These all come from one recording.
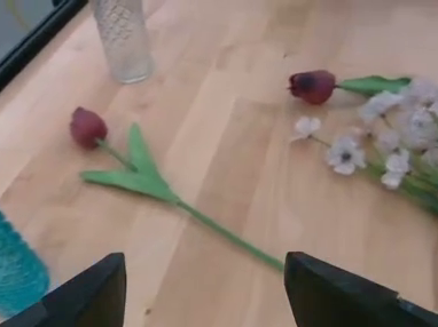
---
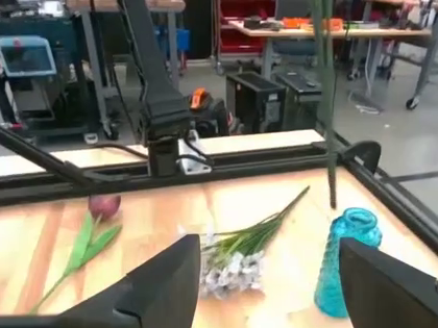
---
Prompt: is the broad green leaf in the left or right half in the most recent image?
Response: Left

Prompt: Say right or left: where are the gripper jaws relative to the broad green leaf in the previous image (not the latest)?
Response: Left

